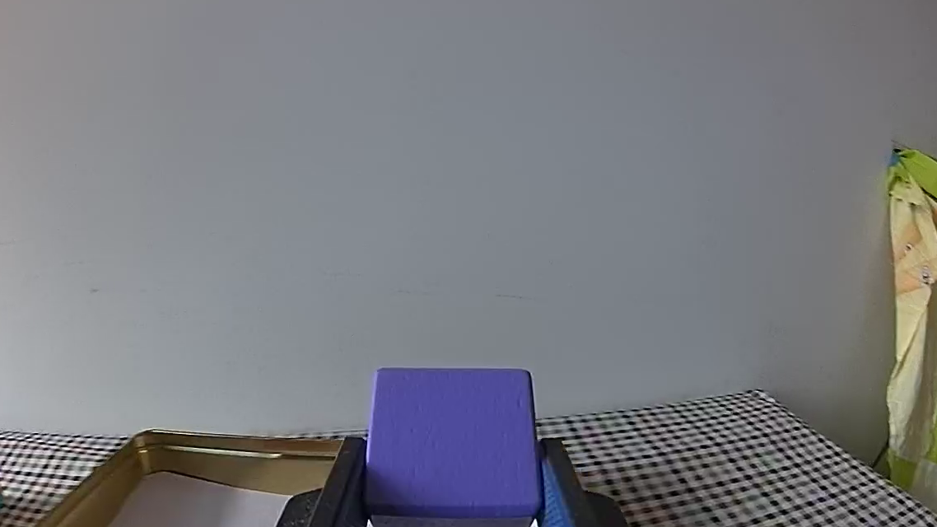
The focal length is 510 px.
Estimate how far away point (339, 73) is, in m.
0.336
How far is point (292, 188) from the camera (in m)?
0.355
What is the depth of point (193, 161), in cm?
33.7
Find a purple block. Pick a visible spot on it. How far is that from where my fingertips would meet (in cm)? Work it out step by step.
Where the fingertips would meet: at (452, 460), depth ≈ 12.9 cm
Purple block: at (449, 450), depth ≈ 10.8 cm
Forward = object depth − fingertip depth = 10.8 − 12.9 = -2.1 cm
Right of the fingertips ≈ -0.1 cm
Down from the fingertips ≈ -0.8 cm
Straight-line distance = √(forward² + right² + down²) = √((-2.1)² + (-0.1)² + (-0.8)²) = 2.2 cm
